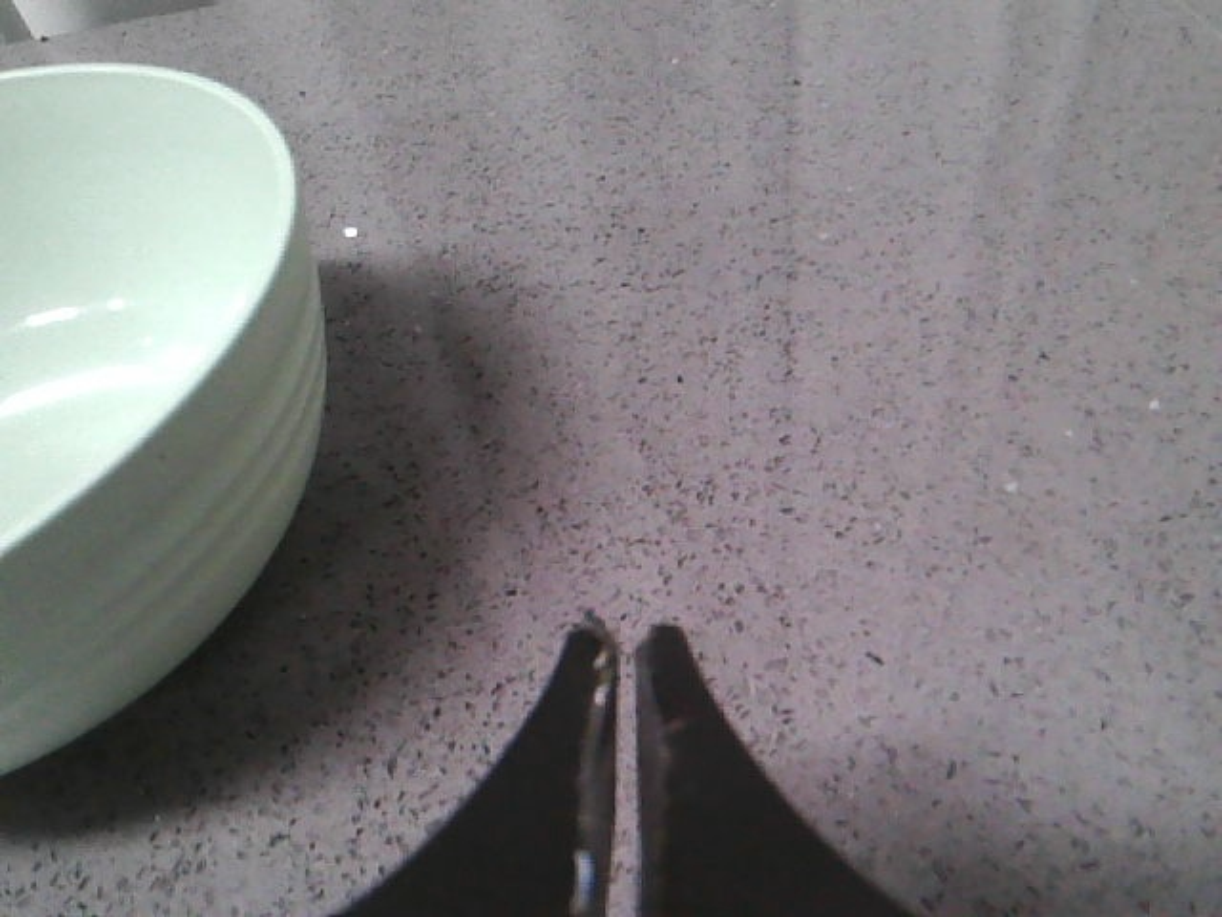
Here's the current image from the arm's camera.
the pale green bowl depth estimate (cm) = 28
